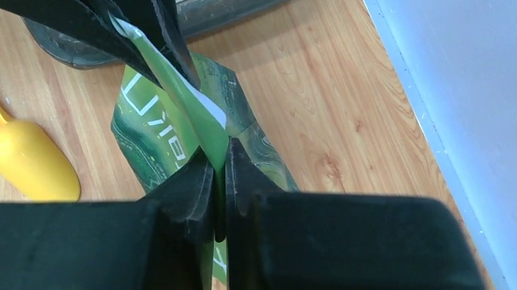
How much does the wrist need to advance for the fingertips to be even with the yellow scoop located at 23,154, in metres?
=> 0.09 metres.
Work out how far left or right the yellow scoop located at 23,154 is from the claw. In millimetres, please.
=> 199 millimetres to the left.
